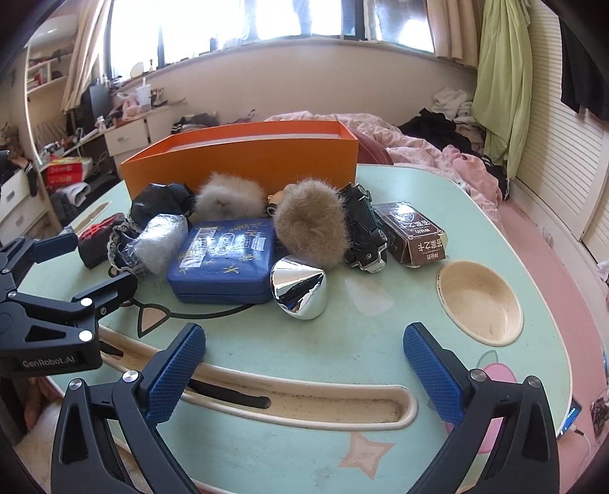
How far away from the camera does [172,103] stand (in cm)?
108.1

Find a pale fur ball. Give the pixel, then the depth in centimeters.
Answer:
[228, 198], 16.5 centimeters

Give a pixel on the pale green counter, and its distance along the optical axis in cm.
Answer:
[373, 312], 12.4 cm

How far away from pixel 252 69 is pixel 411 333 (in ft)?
4.994

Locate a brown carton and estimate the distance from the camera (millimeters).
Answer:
(413, 234), 142 millimeters

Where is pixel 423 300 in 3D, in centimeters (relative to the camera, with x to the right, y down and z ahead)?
(7.2, 2.6, 12.9)

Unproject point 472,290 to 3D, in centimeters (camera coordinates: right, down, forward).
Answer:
(12.5, 2.5, 14.1)

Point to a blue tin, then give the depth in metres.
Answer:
(225, 262), 0.123 metres

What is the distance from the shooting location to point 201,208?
16.3 cm

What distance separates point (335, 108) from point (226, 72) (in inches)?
28.10

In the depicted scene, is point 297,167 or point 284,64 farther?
point 284,64

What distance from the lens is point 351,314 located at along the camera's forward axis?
123mm

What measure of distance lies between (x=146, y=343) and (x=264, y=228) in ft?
0.334

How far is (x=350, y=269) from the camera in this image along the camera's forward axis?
0.493 ft

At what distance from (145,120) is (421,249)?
145.0cm

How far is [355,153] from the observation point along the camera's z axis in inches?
6.98

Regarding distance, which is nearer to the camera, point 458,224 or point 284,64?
point 458,224

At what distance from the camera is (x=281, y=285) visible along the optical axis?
0.116 meters

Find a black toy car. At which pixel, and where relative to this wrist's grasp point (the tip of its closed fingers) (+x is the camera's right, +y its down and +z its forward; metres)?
(364, 234), offset (0.036, -0.051, 0.012)

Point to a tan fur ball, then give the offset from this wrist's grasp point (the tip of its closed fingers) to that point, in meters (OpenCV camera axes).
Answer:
[310, 224], offset (0.002, -0.055, 0.001)

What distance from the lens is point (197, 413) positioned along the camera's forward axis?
0.270 ft

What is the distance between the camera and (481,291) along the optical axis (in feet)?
0.457

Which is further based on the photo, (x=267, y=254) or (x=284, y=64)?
(x=284, y=64)
